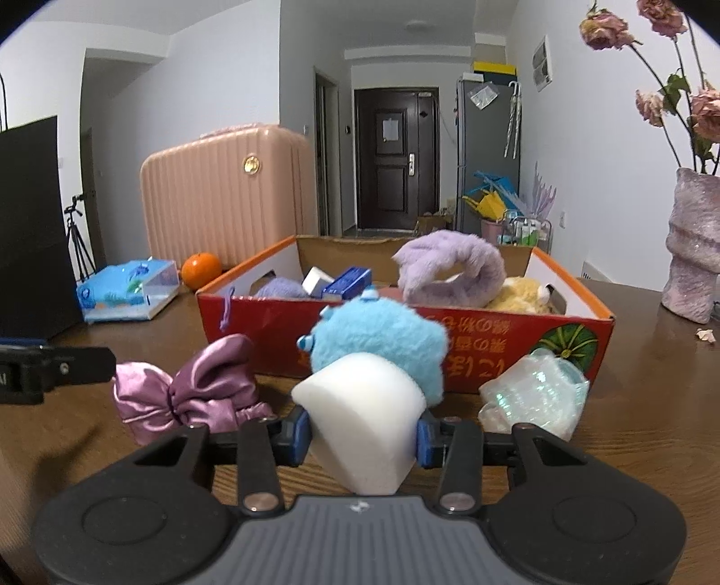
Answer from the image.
is the spot at 398,386 more distant from the lens than the spot at 232,483
Yes or no?

no

The spot at 343,206 further away than the spot at 224,184? Yes or no?

yes

Compute the depth of the spot at 174,102 in camera coordinates.

232.8 centimetres

is the spot at 282,238 behind the spot at 392,186 depth-wise
Yes or no?

no

Length of the straight line joining the spot at 392,186 and the spot at 224,184?

436.3 centimetres

